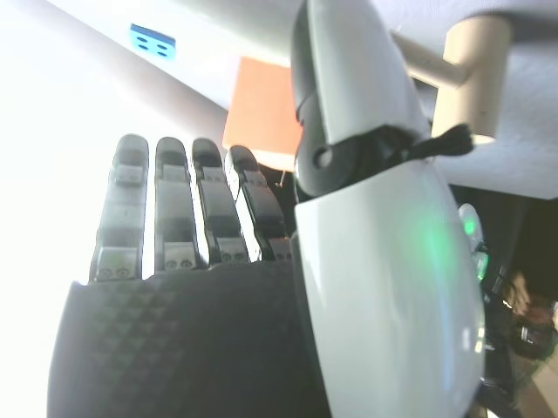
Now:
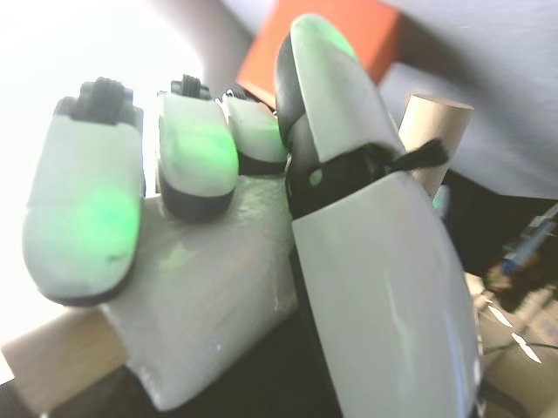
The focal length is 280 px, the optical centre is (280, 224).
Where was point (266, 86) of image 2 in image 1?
[247, 141]
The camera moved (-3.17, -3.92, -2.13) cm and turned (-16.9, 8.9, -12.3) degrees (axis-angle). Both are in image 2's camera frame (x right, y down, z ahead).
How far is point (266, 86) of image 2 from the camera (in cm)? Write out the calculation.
Same point in image 1: (247, 141)
Lens distortion: small
Without the rotation = (247, 141) rotated by (16.9, -8.9, 12.3) degrees = (225, 24)
Shift in y = 24 − 86 = -62 px
Pixels from centre = 24 − 224 = -200 px
Depth = (focal length × move down − pixels from centre × move ahead) ÷ shift = (280 × (-3.92) − (-200) × (-2.13)) ÷ (-62) = (-1097.6 − 426) ÷ (-62) = -1523.6 ÷ (-62) = 24.6 cm
